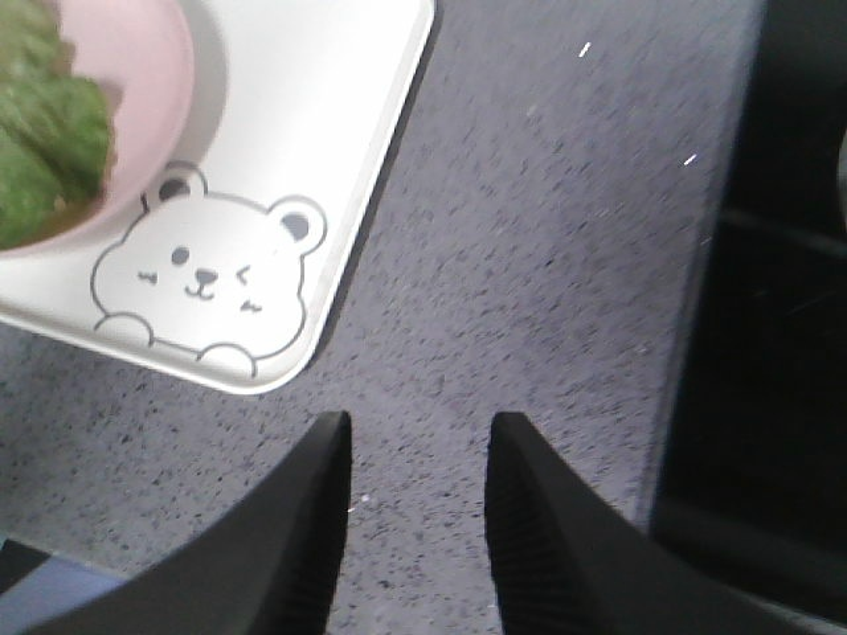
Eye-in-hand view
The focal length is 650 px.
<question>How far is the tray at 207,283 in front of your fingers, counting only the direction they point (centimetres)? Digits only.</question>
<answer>22.4</answer>
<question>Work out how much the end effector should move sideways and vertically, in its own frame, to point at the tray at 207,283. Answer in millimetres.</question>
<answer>left 112, then down 46</answer>
